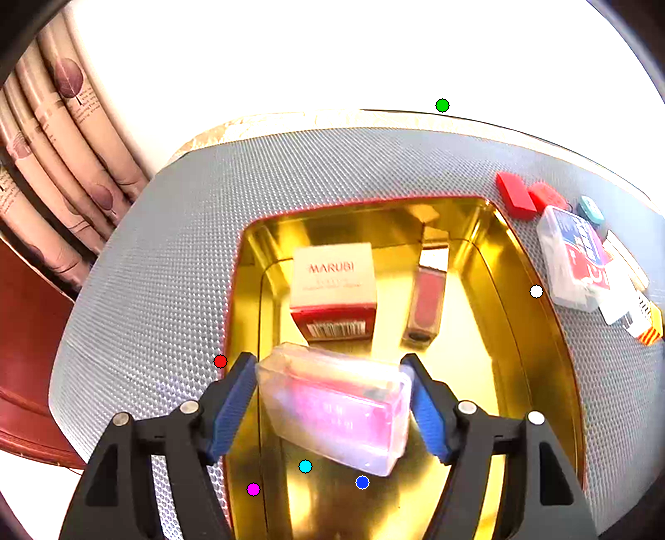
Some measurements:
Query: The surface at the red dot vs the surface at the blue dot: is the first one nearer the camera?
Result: Nope.
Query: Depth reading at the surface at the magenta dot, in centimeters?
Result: Approx. 10.3 centimetres.
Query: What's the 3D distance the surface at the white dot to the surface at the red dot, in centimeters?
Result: Approx. 21.5 centimetres.
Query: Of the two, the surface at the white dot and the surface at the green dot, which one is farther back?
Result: The surface at the green dot.
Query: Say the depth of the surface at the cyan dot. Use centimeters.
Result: Approx. 12.4 centimetres.
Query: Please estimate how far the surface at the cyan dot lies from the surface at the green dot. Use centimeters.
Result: Approx. 51.8 centimetres.
